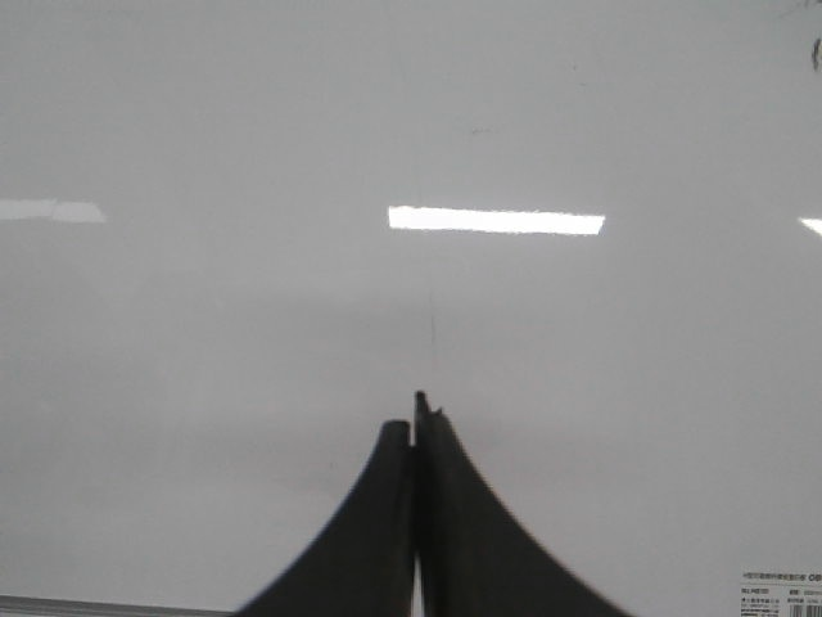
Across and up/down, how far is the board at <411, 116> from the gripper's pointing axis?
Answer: 0.002 m to the left; 0.044 m up
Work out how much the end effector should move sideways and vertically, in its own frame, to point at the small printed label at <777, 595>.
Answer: 0.168 m to the right; 0.163 m down
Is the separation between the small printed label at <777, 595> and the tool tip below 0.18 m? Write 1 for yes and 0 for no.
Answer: 0
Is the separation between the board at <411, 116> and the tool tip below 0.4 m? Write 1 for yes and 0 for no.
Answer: 1
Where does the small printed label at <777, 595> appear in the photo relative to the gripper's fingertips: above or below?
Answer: below
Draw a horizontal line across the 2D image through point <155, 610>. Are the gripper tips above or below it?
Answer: above
